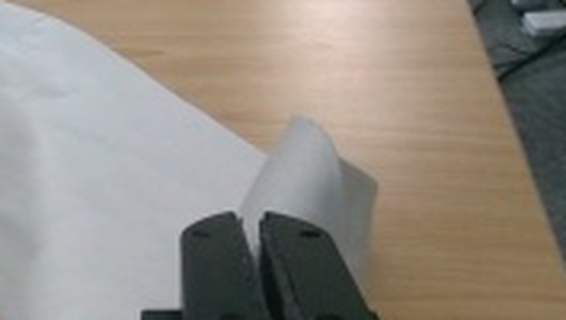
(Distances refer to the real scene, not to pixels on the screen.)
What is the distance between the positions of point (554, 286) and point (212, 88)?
0.17 m

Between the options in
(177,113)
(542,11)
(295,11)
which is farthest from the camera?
(542,11)

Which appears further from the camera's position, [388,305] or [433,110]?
[433,110]

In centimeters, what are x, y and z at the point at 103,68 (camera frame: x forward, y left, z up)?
(32.9, 8.6, 4.3)

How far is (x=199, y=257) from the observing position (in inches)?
3.78

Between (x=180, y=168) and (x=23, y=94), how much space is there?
96 millimetres

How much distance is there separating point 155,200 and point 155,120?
5.2 centimetres

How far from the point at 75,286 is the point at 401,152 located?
135 millimetres

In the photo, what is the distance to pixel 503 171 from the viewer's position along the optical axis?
10.64 inches

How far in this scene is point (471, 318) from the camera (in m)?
0.21

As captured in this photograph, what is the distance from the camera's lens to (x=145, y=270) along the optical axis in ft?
0.75

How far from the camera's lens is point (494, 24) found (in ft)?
5.43

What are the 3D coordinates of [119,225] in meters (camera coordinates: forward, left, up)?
(0.246, 0.059, -0.024)

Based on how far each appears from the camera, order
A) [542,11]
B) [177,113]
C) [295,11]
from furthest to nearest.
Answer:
[542,11] > [295,11] > [177,113]

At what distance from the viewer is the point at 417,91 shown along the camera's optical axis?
0.31 metres

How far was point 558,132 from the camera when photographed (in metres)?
1.33

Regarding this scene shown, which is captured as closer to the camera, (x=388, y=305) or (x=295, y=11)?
(x=388, y=305)

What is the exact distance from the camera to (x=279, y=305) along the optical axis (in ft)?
0.28

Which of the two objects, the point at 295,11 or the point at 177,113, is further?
the point at 295,11

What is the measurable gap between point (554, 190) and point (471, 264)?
1.04 m

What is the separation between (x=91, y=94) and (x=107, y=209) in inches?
3.16

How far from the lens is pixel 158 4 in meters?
0.38

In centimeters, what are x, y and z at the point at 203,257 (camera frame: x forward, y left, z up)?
(9.6, 1.1, -1.4)
